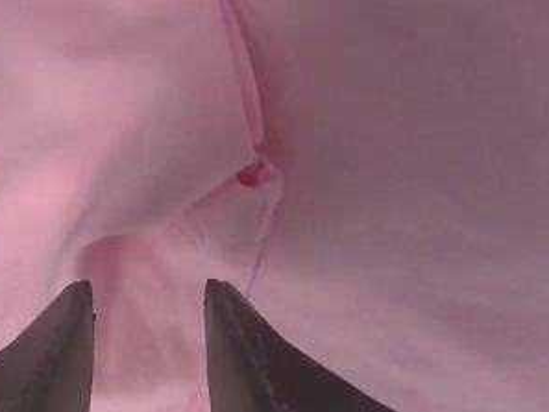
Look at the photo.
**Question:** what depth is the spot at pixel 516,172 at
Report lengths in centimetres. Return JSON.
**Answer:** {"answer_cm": 13.6}

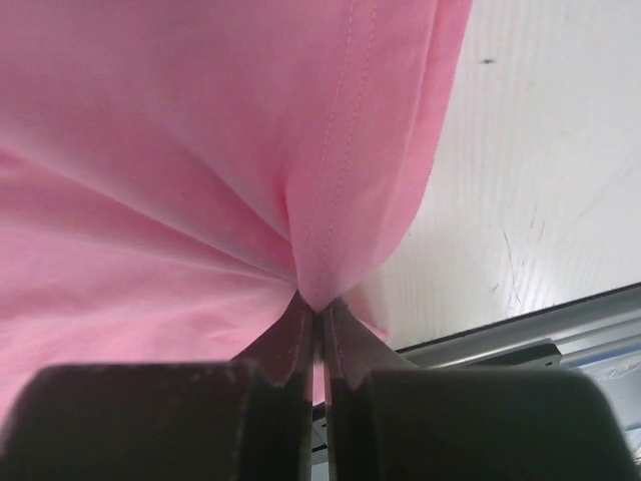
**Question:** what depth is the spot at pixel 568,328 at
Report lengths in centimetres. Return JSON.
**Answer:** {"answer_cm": 28.5}

